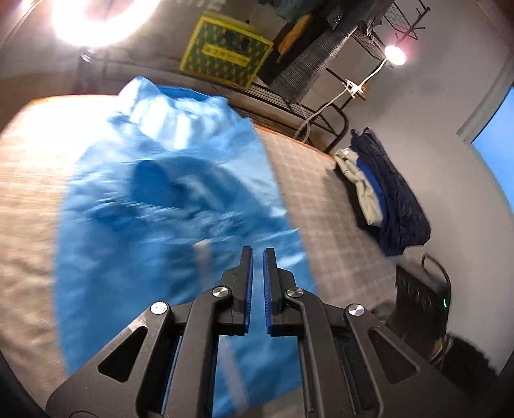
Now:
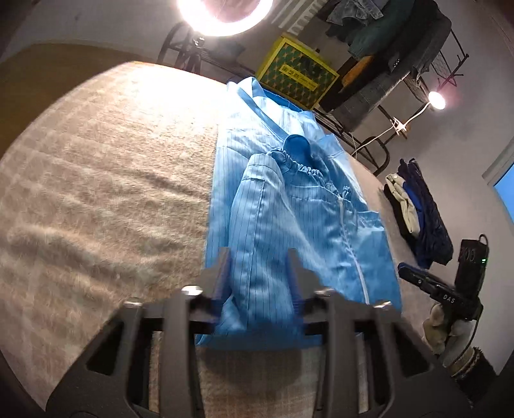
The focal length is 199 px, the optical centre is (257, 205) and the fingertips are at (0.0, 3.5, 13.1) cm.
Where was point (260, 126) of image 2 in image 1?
[117, 154]
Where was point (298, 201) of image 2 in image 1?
[136, 265]
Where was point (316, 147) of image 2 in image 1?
[185, 162]
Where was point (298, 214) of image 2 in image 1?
[136, 286]
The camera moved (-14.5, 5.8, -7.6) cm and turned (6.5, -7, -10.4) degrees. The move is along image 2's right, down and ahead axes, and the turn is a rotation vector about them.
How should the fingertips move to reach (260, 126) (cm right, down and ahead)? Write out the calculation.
Match in image 1: (117, 154)
Lens distortion: too large to triangulate
Depth: about 30.6 cm
Right of the camera: about 0.4 cm
Down from the camera: about -12.8 cm
From the fingertips = (right, down, depth) - fingertips = (0.4, -12.8, 30.6) - (0.0, 3.5, 13.1) = (0.4, -16.3, 17.5) cm
Between the fingers? no
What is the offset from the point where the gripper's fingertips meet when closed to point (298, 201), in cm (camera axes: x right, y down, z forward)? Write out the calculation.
Match in image 1: (136, 265)
Lens distortion: too large to triangulate
Depth: about 22.3 cm
Right of the camera = (x - centre x) * depth / focal length = (298 - 257) * 22.3 / 199 = 4.6 cm
Down from the camera = (y - centre y) * depth / focal length = (201 - 205) * 22.3 / 199 = -0.4 cm
From the fingertips = (right, down, depth) - fingertips = (4.6, -0.4, 22.3) - (0.0, 3.5, 13.1) = (4.6, -3.9, 9.2) cm
Between the fingers? no
